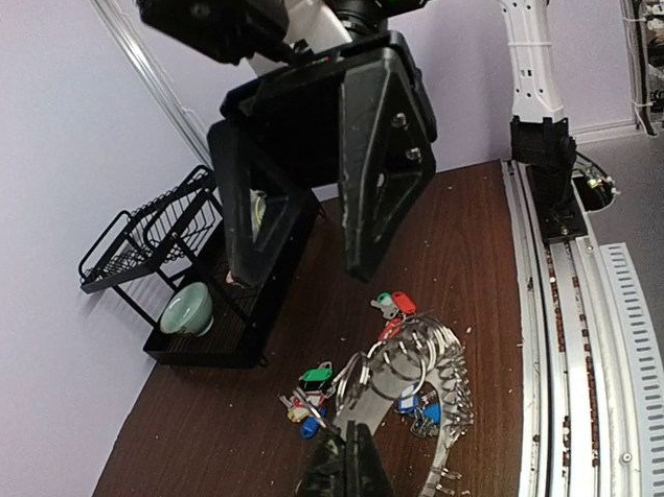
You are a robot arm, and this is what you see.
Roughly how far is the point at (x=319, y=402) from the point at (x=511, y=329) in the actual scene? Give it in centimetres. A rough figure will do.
Estimated: 26 centimetres.
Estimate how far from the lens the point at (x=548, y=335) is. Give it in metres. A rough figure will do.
I'd say 0.34 metres.
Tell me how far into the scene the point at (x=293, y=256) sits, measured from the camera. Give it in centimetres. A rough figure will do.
I'd estimate 66 centimetres.
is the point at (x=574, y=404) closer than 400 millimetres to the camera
Yes.
